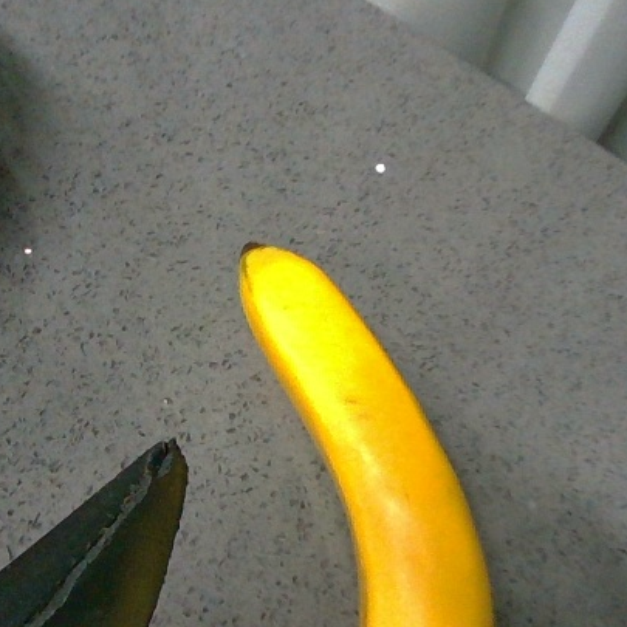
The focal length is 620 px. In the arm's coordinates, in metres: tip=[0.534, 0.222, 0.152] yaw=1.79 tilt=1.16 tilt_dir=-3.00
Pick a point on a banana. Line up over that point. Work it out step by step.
Banana: at (424, 599)
Spot straight below the gripper: (324, 597)
Gap right in the image ≈ 0.023 m
Gap up in the image ≈ -0.007 m
Image right, in the arm's axes = (cos(yaw), sin(yaw)) = (cos(1.79), sin(1.79)) = (-0.217, 0.976)
Image up, in the arm's axes = (-sin(yaw), cos(yaw)) = (-0.976, -0.217)
Move = gap right * image right + gap up * image up = 0.023 * (-0.217, 0.976) + (-0.007) * (-0.976, -0.217) = (0.002, 0.024) m
Goal = tip + move = (0.534, 0.222) + (0.002, 0.024) = (0.536, 0.246) m
Distance to move = sqrt(0.002^2 + 0.024^2) = 0.024 m
Lined up before the move (within 0.02 m)? 0.024 >= 0.02, so no
